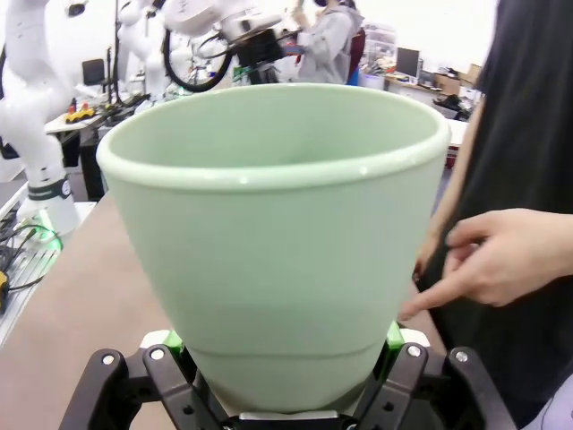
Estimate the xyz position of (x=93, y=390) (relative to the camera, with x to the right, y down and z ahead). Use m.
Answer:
(-0.055, 0.048, 0.072)

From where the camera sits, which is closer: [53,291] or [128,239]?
[53,291]

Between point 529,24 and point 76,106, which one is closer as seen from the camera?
point 529,24

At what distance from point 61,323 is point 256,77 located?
0.522 meters

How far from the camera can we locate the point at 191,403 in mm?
74

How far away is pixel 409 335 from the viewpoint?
106 mm

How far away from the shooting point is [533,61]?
0.268 meters

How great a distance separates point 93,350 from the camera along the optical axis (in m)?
0.330

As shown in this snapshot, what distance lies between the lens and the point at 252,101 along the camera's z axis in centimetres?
11.2

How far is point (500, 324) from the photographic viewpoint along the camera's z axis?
1.098 ft

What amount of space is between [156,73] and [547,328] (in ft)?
5.954

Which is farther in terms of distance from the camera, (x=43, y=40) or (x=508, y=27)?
(x=43, y=40)

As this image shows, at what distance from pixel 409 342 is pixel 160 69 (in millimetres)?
1776

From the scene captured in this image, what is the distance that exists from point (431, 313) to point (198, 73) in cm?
334.5

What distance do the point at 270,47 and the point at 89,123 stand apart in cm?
151.0

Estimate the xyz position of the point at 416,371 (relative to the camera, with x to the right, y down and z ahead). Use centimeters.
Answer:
(3.9, 4.5, 8.5)

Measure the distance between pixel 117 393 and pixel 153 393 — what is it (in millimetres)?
12

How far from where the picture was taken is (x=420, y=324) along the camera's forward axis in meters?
0.414

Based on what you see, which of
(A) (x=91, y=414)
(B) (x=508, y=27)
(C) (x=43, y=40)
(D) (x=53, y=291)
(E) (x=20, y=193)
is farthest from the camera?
(E) (x=20, y=193)

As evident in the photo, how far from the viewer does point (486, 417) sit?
62 millimetres

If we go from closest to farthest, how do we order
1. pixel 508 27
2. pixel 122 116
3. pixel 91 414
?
pixel 91 414 < pixel 508 27 < pixel 122 116

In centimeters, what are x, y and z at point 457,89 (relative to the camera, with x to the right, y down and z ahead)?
(211.5, -165.5, 342.9)

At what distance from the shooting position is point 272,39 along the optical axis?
1.732ft
